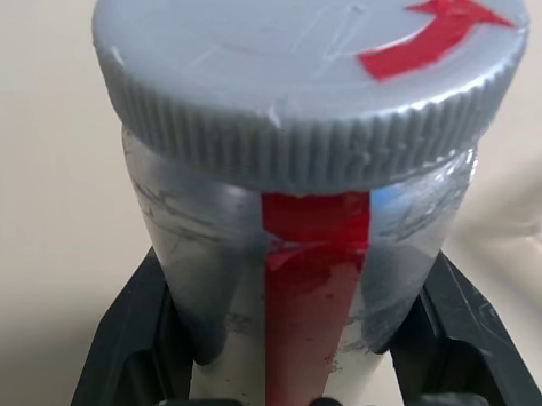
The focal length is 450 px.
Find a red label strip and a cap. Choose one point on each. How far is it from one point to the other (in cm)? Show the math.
Red label strip: pixel (313, 265), depth ≈ 5.8 cm
Cap: pixel (276, 68), depth ≈ 4.7 cm
Offset in the image plane ≈ 2.3 cm
Depth offset = 5.8 - 4.7 = 1.1 cm
Distance = √(offset in the image plane² + depth offset²) = √(2.3² + 1.1²) = 2.5 cm
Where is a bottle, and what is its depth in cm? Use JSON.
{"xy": [305, 93], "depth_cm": 4.5}
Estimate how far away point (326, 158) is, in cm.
4.7
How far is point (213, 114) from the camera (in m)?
0.045
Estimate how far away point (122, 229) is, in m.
0.177
